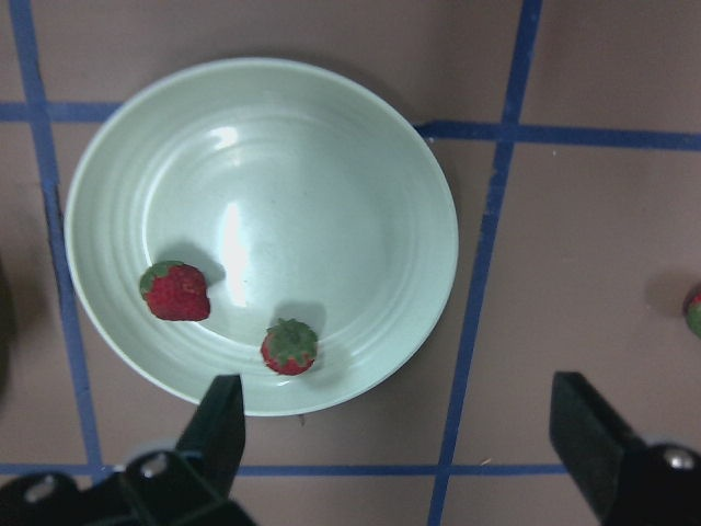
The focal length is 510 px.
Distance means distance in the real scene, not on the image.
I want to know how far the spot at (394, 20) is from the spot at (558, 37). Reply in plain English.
I'd say 81 mm.

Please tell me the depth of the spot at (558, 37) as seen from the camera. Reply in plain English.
I'd estimate 251 mm.

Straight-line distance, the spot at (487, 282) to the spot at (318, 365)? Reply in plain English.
Estimated: 112 mm.

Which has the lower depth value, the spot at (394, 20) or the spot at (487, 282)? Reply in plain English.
The spot at (394, 20), I think.

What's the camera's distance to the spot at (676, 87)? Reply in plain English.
265 mm, roughly.

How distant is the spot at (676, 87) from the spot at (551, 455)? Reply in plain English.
It comes to 251 mm.

